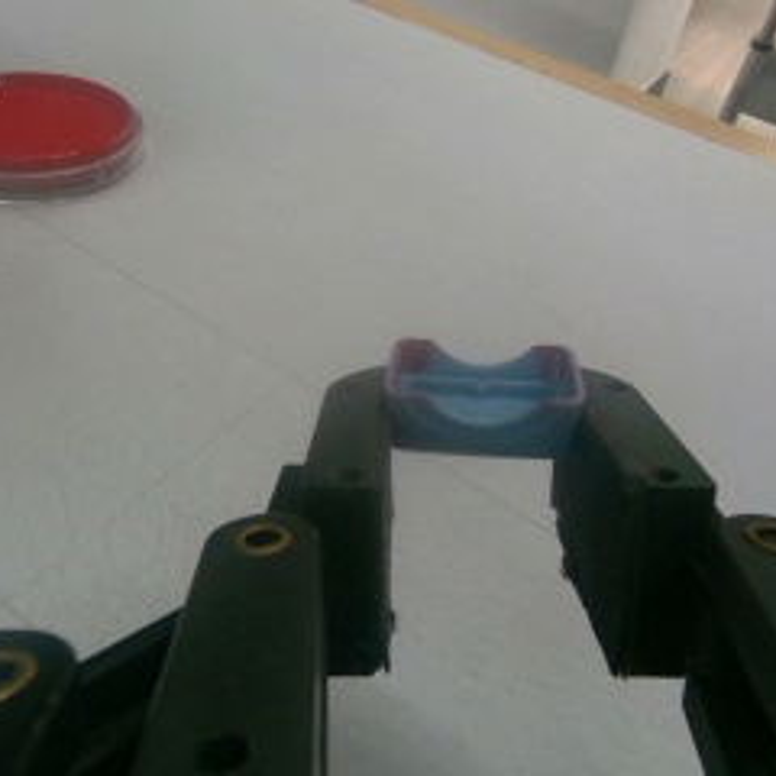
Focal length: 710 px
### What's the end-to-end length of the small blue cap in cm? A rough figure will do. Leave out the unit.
2

